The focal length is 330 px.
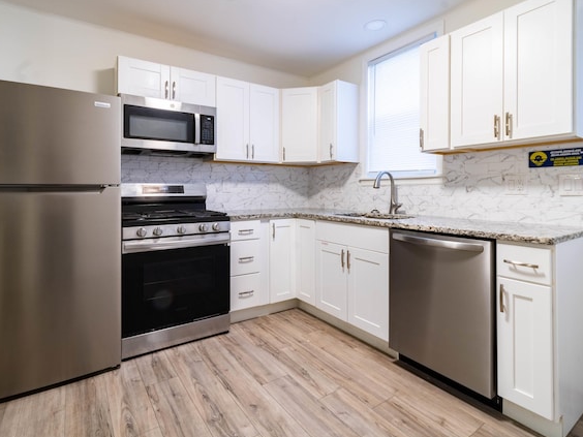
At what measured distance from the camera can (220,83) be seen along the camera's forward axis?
299 centimetres

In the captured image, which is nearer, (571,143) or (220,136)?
(571,143)

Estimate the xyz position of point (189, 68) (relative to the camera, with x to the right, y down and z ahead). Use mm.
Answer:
(-1001, -1472, 3174)

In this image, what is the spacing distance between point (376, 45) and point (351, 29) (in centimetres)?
43

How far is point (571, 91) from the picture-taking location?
166 centimetres

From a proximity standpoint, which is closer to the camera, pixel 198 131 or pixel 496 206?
pixel 496 206

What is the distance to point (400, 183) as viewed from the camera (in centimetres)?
291

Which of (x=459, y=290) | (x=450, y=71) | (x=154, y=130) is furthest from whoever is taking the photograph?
(x=154, y=130)

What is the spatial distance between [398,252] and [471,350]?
0.67 meters

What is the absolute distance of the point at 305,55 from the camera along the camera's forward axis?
332 centimetres

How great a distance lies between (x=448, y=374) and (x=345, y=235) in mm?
1135

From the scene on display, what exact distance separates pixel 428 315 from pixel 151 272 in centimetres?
186

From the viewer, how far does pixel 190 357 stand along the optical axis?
2279 mm

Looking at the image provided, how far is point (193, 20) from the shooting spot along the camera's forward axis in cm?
263

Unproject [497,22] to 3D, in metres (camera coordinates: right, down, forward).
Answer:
(1.20, -1.14, 1.91)

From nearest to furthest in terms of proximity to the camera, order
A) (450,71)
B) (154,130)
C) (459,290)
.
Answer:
(459,290) < (450,71) < (154,130)

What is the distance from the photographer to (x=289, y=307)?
3317mm

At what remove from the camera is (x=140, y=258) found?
88.1 inches

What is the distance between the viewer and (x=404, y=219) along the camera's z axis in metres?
2.44

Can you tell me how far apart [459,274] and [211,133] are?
220 cm

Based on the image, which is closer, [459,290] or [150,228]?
[459,290]

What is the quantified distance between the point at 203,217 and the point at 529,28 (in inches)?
92.1

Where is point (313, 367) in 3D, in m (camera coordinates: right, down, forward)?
(0.15, 0.99, 2.17)
